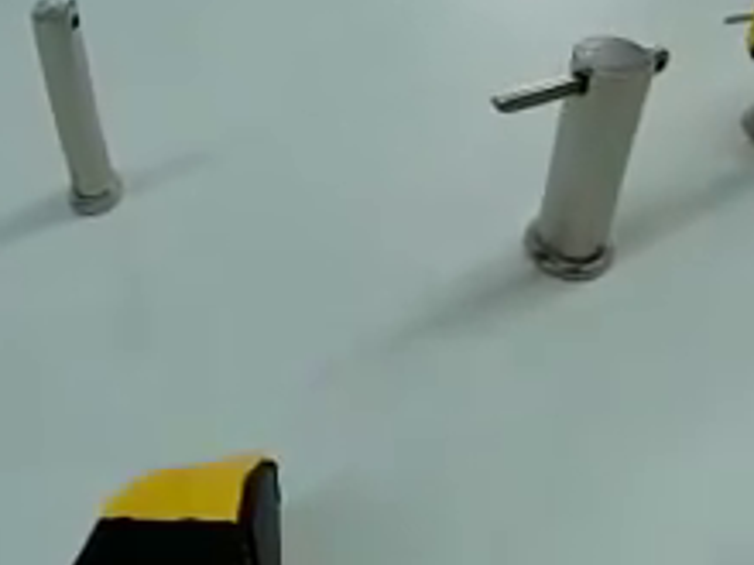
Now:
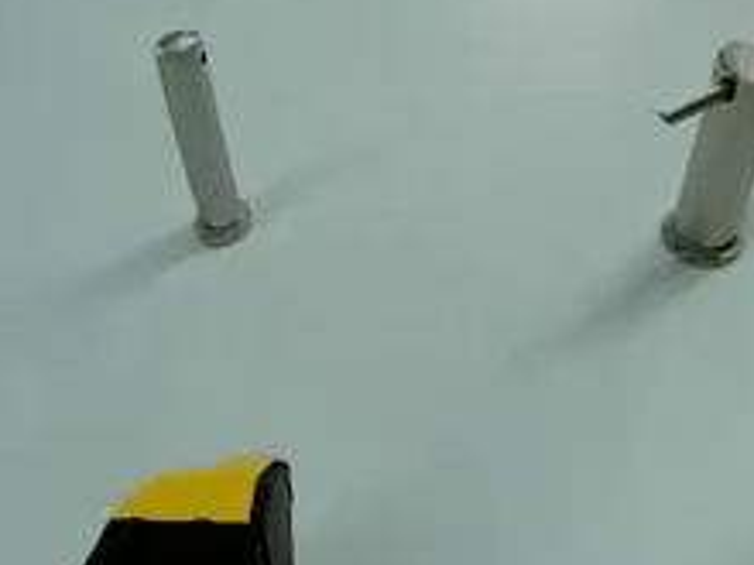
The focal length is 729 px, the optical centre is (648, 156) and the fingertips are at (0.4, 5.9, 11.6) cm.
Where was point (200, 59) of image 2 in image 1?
[73, 22]
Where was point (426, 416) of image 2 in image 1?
[254, 403]
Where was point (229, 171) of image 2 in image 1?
[101, 139]
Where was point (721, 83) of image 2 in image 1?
[574, 76]
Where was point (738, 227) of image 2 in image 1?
[605, 237]
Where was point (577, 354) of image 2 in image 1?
[428, 352]
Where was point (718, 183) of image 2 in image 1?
[579, 187]
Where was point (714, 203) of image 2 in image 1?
[577, 210]
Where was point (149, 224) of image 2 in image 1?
[23, 190]
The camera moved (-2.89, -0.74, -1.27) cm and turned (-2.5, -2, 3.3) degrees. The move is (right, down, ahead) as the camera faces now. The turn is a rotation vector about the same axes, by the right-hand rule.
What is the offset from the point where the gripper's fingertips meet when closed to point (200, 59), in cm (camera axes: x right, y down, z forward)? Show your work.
Same point in image 1: (73, 22)
Lens distortion: too large to triangulate
Estimated depth ≈ 15.5 cm
Right of the camera ≈ -11.1 cm
Down from the camera ≈ -2.4 cm
Offset = (right, down, depth) - fingertips = (-11.1, -2.4, 15.5) - (0.4, 5.9, 11.6) = (-11.5, -8.3, 3.9) cm
Between the fingers? no
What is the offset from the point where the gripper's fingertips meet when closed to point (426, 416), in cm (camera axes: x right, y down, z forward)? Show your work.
Same point in image 1: (254, 403)
Lens distortion: too large to triangulate
Estimated depth ≈ 15.9 cm
Right of the camera ≈ -5.3 cm
Down from the camera ≈ 6.2 cm
Offset = (right, down, depth) - fingertips = (-5.3, 6.2, 15.9) - (0.4, 5.9, 11.6) = (-5.7, 0.3, 4.3) cm
Between the fingers? no
